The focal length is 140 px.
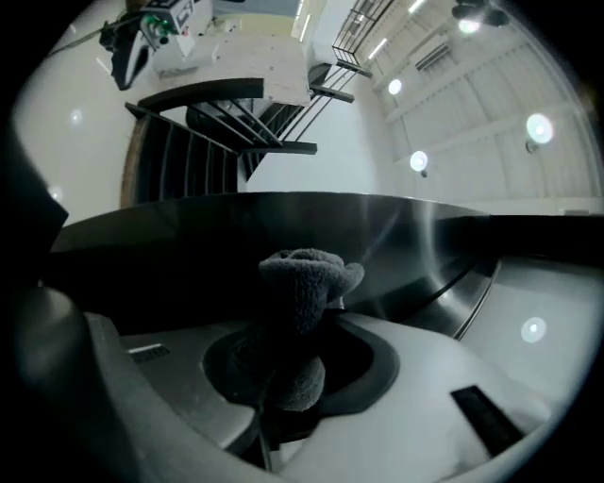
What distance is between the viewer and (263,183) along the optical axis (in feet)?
9.97

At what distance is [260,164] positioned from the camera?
9.830 feet

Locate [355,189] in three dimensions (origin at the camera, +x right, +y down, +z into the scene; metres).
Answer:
(1.425, -1.272, 3.588)

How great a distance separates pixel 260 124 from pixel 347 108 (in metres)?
3.69

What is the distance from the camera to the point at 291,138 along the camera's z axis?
241.0 centimetres

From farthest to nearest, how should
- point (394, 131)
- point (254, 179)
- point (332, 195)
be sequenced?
point (394, 131) > point (254, 179) > point (332, 195)

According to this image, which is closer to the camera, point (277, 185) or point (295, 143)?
point (295, 143)

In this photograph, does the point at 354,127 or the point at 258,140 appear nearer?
the point at 258,140

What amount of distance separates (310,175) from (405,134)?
3599mm

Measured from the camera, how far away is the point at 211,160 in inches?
62.20

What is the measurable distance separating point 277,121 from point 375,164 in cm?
303.8

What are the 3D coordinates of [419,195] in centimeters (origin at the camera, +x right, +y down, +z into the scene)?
(351.7, -122.1, 347.3)

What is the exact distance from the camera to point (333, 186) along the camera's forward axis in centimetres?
341.8

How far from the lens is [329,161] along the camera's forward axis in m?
3.35

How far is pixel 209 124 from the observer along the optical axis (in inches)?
67.07

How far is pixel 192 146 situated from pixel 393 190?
16.309 feet

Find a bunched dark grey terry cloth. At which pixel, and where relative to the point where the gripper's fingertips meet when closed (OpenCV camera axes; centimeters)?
(300, 307), offset (0.6, -1.1, -2.8)

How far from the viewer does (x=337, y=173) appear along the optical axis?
3423 millimetres
